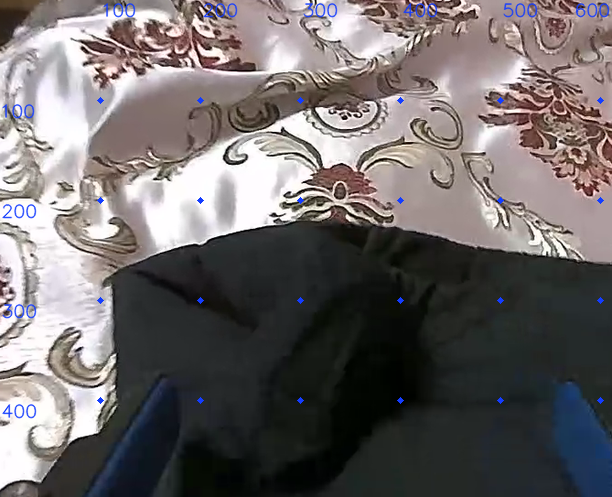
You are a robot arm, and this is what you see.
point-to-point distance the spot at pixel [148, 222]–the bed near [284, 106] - 5.7 inches
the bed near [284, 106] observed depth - 16.6 inches
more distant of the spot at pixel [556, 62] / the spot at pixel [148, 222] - The spot at pixel [556, 62]
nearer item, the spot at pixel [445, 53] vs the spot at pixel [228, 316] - The spot at pixel [228, 316]
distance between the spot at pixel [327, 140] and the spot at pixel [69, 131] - 7.3 inches
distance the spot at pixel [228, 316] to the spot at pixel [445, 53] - 14.9 inches
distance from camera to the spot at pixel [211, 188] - 14.5 inches
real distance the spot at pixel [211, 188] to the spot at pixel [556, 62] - 16.2 inches
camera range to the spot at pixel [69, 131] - 14.4 inches
